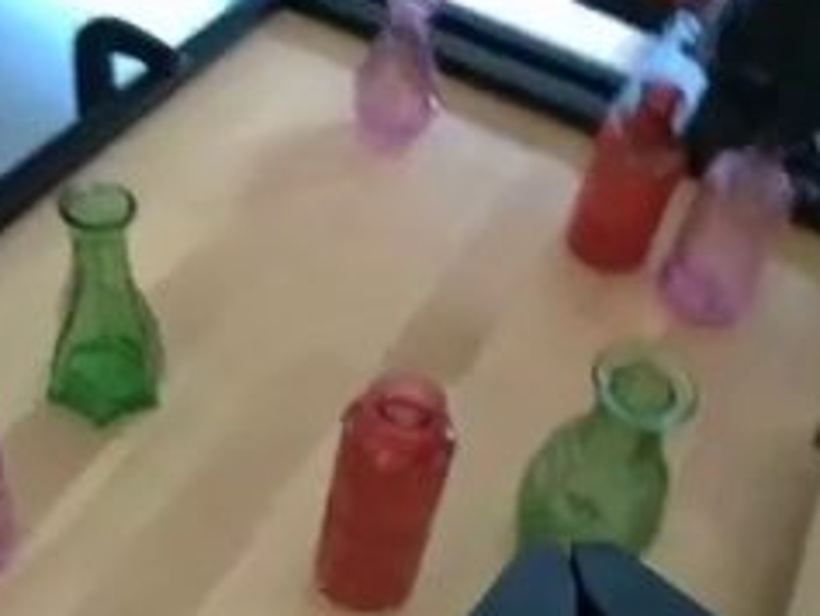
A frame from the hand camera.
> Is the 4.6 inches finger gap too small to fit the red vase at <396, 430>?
no
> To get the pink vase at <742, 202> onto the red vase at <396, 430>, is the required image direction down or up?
down
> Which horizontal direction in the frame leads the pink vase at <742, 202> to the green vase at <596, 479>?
left
